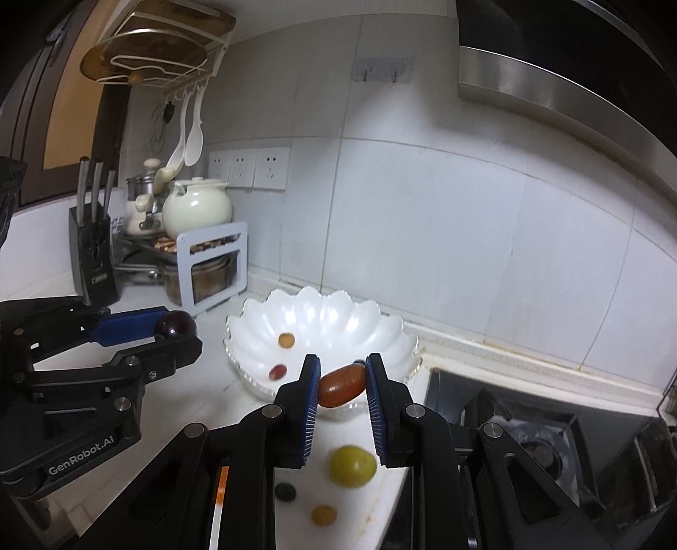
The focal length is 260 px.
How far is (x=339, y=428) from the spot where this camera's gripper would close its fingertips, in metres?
0.210

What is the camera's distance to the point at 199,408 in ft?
0.893

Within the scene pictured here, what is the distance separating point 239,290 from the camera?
0.563 meters

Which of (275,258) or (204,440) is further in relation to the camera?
(275,258)

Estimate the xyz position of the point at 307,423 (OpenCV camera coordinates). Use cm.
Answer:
(-1.2, 4.5, 7.9)

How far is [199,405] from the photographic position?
10.94 inches

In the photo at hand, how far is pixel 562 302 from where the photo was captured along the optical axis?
0.347 meters

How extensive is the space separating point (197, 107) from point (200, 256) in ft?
1.083

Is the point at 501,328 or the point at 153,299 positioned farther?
the point at 153,299

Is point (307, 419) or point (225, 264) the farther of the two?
point (225, 264)

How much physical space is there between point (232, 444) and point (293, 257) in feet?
1.621

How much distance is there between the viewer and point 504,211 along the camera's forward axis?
351mm

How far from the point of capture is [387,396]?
0.289ft

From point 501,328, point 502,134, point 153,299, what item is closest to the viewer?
point 502,134

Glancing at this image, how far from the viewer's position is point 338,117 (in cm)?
40.5

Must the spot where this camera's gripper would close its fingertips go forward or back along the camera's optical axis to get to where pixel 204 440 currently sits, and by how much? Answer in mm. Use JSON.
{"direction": "back", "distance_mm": 68}

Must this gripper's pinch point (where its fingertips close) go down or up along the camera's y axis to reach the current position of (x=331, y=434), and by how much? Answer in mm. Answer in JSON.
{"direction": "down", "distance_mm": 137}

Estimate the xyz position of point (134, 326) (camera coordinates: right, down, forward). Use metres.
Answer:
(-0.122, 0.021, 0.117)

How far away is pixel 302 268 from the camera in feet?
1.770

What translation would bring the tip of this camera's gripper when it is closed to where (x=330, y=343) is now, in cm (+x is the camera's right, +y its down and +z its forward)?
(-2.2, 5.5, 31.6)

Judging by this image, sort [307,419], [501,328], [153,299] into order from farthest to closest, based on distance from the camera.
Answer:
1. [153,299]
2. [501,328]
3. [307,419]

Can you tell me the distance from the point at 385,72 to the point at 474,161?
0.744 ft

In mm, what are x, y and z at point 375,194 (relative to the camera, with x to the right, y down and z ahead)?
(59, -167, 432)

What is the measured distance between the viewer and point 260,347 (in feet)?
1.273

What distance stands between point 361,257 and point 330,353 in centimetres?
18.3

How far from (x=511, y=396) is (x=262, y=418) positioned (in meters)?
0.444
